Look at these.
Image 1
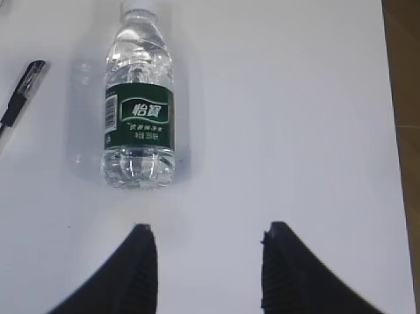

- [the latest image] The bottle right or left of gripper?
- Left
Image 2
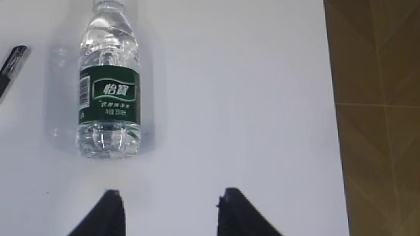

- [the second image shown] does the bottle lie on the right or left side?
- Left
